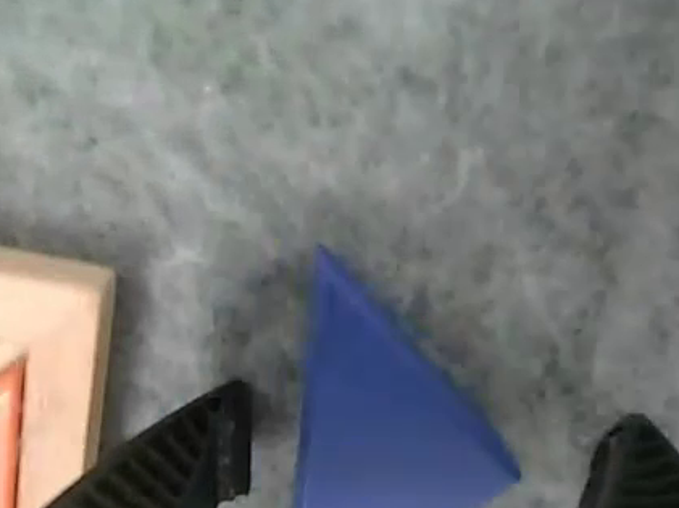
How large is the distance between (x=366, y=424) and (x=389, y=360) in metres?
0.011

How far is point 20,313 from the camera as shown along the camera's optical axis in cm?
9.9

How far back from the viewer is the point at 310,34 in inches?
3.97

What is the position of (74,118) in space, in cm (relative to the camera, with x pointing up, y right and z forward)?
(1.9, -3.8, 10.2)

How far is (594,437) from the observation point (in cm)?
12.5

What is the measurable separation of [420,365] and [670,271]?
0.041 metres

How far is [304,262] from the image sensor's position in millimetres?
112

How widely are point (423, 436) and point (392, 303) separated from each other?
0.81 inches

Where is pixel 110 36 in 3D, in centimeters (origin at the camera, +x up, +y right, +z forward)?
(3.0, -3.1, 9.9)

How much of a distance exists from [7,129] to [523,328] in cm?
8.3

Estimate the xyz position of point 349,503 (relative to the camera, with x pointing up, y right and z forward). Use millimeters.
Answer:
(-39, 2, 114)

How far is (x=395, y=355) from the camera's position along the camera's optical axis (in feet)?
0.353

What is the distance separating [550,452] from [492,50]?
0.067 metres

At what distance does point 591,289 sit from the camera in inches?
4.57

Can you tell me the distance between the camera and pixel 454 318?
116 millimetres

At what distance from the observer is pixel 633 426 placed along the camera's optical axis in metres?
0.114

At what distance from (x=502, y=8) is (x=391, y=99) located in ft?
0.060

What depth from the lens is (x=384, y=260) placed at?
11.2 centimetres
